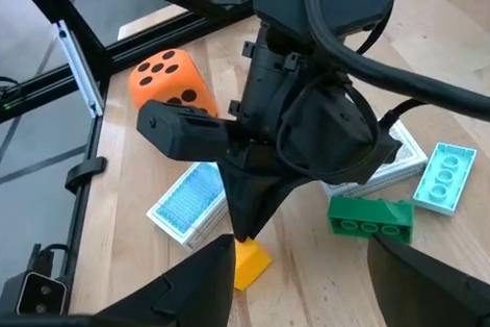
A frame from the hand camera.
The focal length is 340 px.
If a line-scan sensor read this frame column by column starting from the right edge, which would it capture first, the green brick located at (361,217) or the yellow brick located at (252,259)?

The green brick

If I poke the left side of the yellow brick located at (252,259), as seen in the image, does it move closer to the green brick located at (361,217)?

Yes

